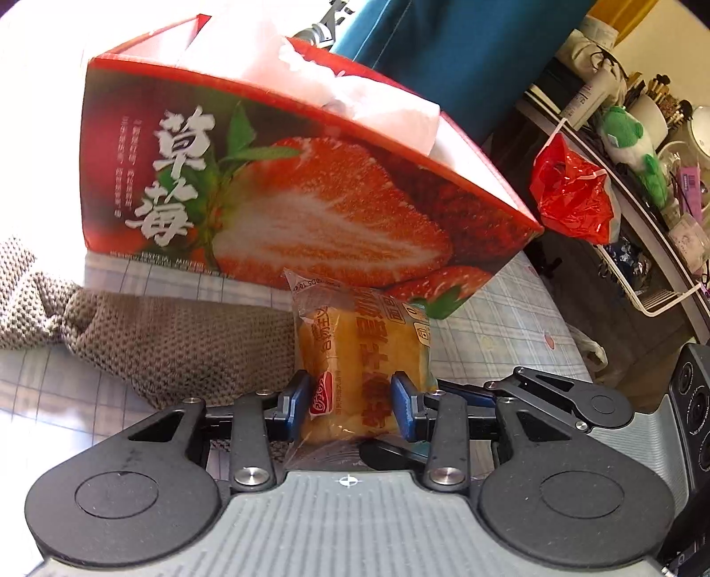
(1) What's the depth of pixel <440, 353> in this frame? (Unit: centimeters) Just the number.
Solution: 27.7
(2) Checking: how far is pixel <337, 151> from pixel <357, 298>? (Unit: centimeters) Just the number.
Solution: 7.7
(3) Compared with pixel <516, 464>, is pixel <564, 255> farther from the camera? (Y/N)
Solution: Y.
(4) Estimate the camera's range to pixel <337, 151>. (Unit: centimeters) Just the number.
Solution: 15.1
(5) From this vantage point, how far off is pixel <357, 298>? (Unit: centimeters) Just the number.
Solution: 17.8
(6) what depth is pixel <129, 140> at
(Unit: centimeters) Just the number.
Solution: 12.0
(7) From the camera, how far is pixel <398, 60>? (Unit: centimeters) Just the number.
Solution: 38.6
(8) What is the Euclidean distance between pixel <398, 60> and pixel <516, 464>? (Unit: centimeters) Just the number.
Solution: 50.3
